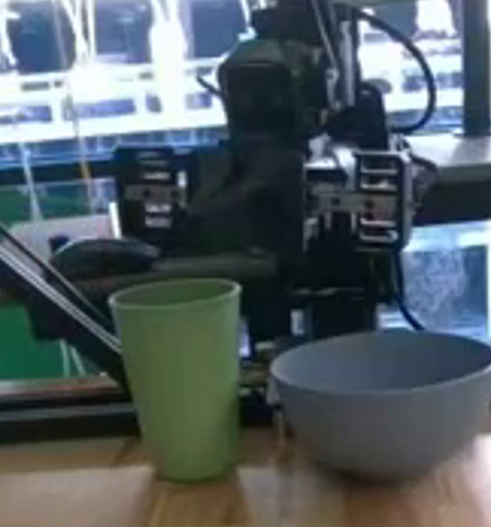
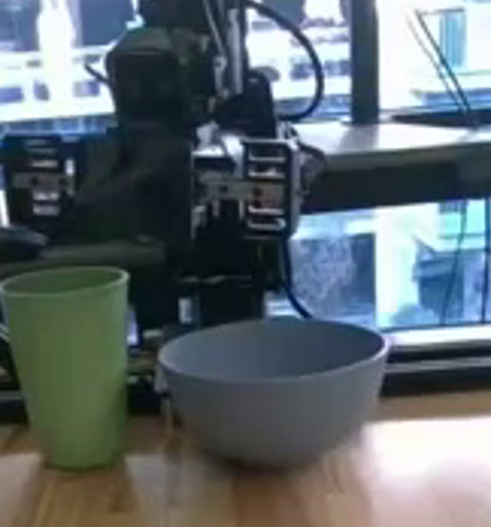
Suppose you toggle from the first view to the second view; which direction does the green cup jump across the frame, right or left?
left
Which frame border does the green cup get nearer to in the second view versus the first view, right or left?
left
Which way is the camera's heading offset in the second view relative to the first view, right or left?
right
